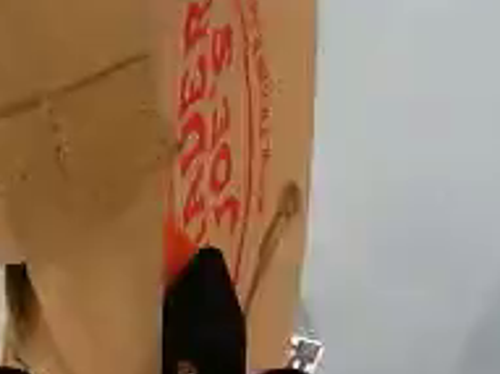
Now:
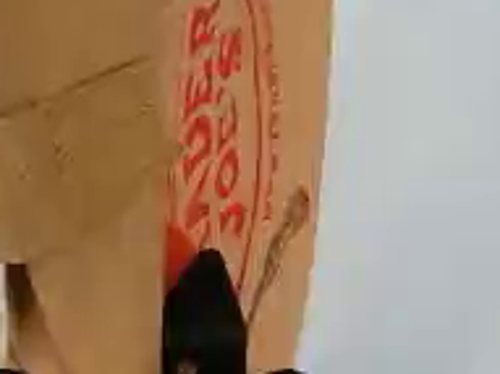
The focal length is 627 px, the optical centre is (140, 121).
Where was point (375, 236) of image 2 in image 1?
[417, 117]
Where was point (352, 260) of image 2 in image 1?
[396, 150]
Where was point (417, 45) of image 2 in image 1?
out of view
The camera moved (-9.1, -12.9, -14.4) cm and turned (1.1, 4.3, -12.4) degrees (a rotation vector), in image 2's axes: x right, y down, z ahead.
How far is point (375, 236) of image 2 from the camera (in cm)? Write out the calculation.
In image 1: (417, 117)
Lens distortion: small
Corrected for the turn = (417, 117) rotated by (-1.1, -4.3, 12.4) degrees = (356, 182)
Parallax in y = 182 - 236 = -54 px
Pixels from centre = 182 - 121 = 61 px
Depth = (focal length × move down - pixels from centre × move ahead) / parallax = (627 × (-12.9) - 61 × (-14.4)) / (-54) = (-8088.3 - (-878.4)) / (-54) = -7209.9 / (-54) = 133.5 cm
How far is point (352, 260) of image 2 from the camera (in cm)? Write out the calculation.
In image 1: (396, 150)
Lens distortion: small
Corrected for the turn = (396, 150) rotated by (-1.1, -4.3, 12.4) degrees = (330, 209)
Parallax in y = 209 - 260 = -51 px
Pixels from centre = 209 - 121 = 88 px
Depth = (focal length × move down - pixels from centre × move ahead) / parallax = (627 × (-12.9) - 88 × (-14.4)) / (-51) = (-8088.3 - (-1267.2)) / (-51) = -6821.1 / (-51) = 133.7 cm
